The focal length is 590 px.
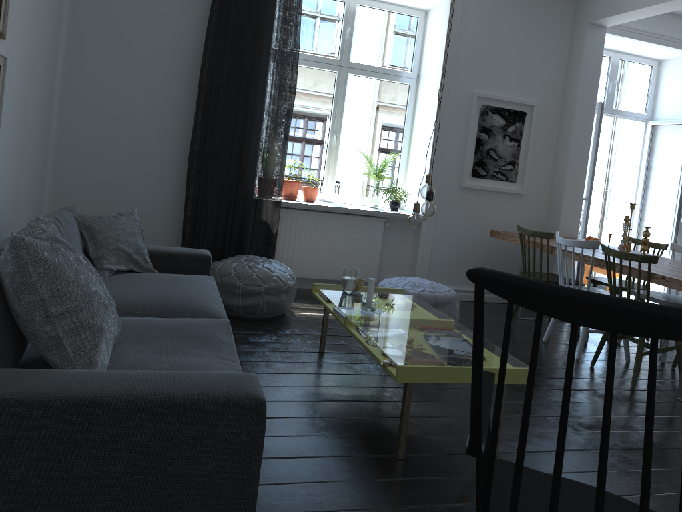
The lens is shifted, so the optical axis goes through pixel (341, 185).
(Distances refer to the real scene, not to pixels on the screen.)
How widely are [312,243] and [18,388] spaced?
12.3 ft

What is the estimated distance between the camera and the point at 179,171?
15.7ft

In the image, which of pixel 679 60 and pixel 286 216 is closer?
pixel 286 216

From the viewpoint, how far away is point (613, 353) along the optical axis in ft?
2.65

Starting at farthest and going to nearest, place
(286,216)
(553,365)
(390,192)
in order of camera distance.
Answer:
(390,192) > (286,216) > (553,365)

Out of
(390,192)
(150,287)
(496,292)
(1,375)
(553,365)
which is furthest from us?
(390,192)

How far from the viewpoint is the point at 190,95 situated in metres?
4.76

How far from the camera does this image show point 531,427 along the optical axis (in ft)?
9.21

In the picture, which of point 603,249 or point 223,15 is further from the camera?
point 223,15

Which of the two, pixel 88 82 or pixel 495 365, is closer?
pixel 88 82

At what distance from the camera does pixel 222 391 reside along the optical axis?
62.3 inches

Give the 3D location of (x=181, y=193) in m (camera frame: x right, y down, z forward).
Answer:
(-1.30, 0.06, 4.79)

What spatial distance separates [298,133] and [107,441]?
4.22m

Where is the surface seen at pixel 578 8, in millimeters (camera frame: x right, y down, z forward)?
(2300, -1720, 5682)

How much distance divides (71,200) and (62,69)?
1.00 meters

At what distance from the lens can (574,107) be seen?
220 inches

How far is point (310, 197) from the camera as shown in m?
5.28

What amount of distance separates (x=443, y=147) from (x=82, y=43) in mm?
3143

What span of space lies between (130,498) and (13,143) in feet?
7.97

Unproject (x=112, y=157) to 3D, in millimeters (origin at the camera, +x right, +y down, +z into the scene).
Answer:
(-1804, -223, 4625)

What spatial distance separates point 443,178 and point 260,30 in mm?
2108

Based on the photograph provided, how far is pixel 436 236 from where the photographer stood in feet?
17.9

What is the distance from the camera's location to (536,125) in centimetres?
568
